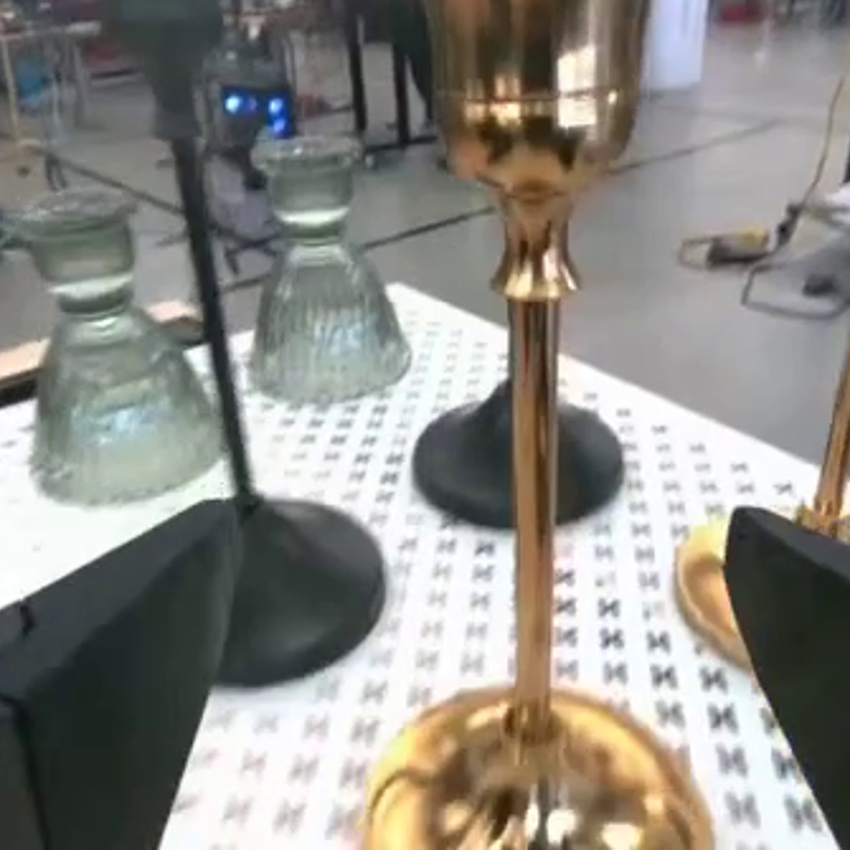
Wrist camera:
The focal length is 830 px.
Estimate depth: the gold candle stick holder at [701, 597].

about 21.2 cm

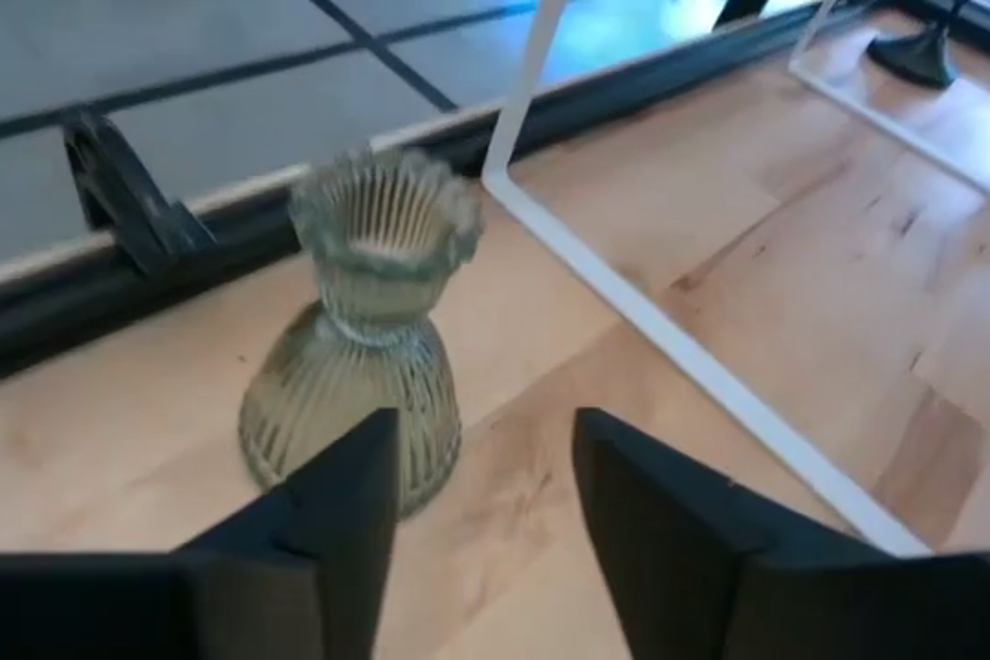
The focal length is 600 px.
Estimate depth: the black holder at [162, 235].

about 19.9 cm

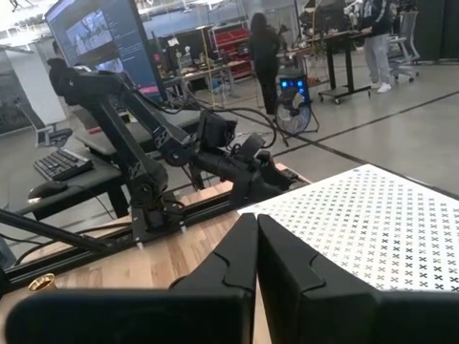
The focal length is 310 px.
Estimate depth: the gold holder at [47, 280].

about 40.8 cm

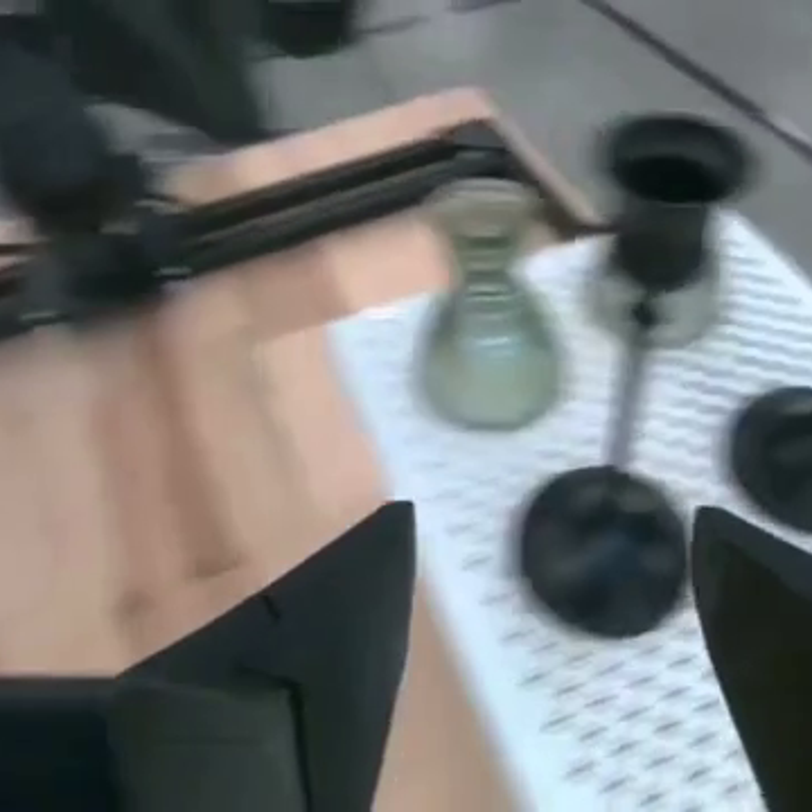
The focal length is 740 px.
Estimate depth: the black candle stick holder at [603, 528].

about 25.2 cm

